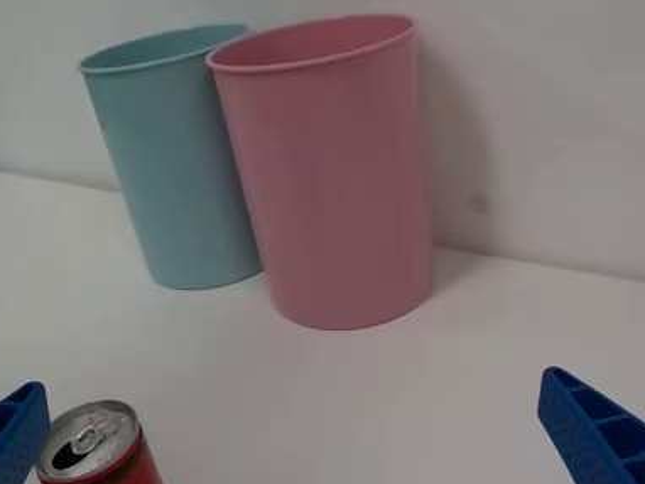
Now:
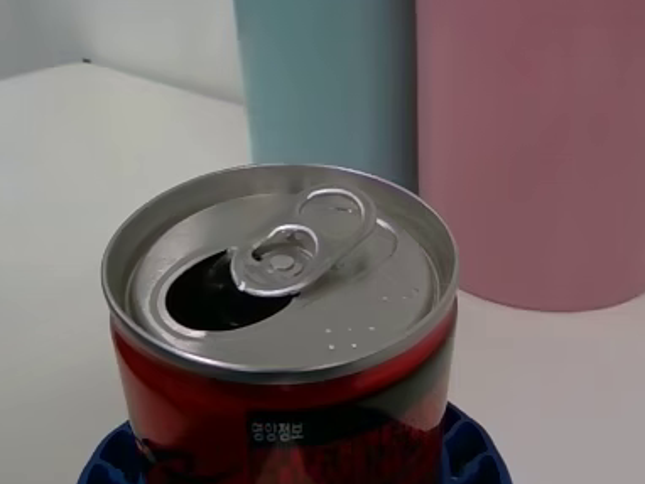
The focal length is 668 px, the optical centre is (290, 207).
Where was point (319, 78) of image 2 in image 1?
[174, 185]
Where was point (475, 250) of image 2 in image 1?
[298, 295]
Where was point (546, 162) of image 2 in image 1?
[325, 230]
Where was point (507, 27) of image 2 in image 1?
[278, 149]
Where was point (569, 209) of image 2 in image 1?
[349, 258]
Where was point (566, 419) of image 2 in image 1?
[358, 401]
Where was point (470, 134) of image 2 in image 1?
[275, 217]
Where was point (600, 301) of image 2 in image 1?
[388, 315]
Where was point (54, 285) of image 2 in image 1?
out of view
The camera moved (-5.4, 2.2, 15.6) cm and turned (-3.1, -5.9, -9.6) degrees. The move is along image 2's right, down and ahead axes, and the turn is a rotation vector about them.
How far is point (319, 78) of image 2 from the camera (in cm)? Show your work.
Same point in image 1: (174, 185)
Lens distortion: small
Corrected for the turn = (174, 185) rotated by (3.1, 5.9, 9.6) degrees = (251, 136)
Shift in x = 251 - 319 = -68 px
Pixels from centre = 251 - 290 = -39 px
Depth = (focal length · move right - pixels from centre · move ahead) / shift = (668 · (-5.4) - (-39) · 15.6) / (-68) = (-3607.2 - (-608.4)) / (-68) = -2998.8 / (-68) = 44.1 cm
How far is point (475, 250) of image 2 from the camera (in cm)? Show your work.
Same point in image 1: (298, 295)
Lens distortion: small
Corrected for the turn = (298, 295) rotated by (3.1, 5.9, 9.6) degrees = (355, 265)
Shift in x = 355 - 475 = -120 px
Pixels from centre = 355 - 290 = 65 px
Depth = (focal length · move right - pixels from centre · move ahead) / shift = (668 · (-5.4) - 65 · 15.6) / (-120) = (-3607.2 - 1014) / (-120) = -4621.2 / (-120) = 38.5 cm
